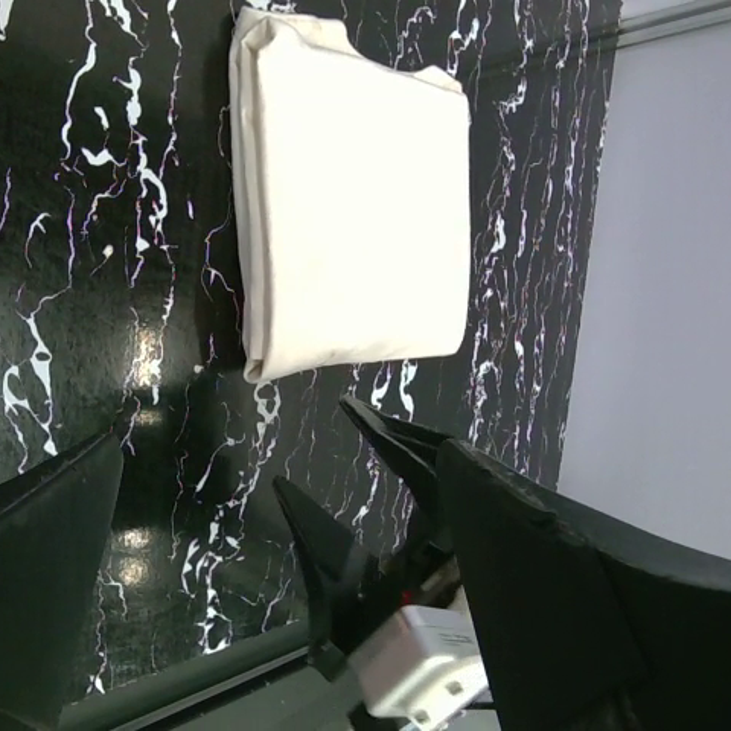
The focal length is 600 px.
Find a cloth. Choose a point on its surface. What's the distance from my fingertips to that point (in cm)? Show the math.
Where the fingertips would meet: at (277, 448), depth ≈ 14.9 cm
Cloth: at (349, 145), depth ≈ 39.4 cm
Forward = object depth - fingertip depth = 39.4 - 14.9 = 24.5 cm
Right of the fingertips ≈ 4.4 cm
Down from the fingertips ≈ -16.9 cm
Straight-line distance = √(forward² + right² + down²) = √(24.5² + 4.4² + (-16.9)²) = 30.1 cm
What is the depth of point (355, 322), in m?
0.401
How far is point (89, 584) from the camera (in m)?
0.123
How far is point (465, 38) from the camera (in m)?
0.527
